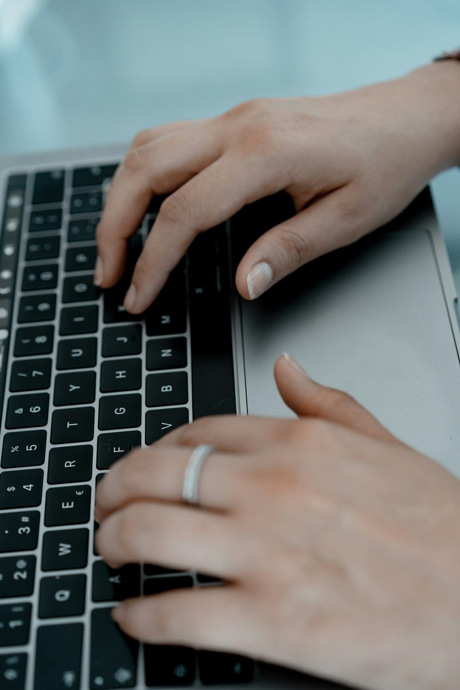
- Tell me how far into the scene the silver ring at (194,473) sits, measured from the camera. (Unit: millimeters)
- 349 mm
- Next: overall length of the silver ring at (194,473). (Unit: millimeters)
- 21 mm
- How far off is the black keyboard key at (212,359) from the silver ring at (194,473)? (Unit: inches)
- 3.5 in
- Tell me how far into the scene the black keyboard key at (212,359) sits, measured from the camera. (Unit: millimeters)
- 431 mm
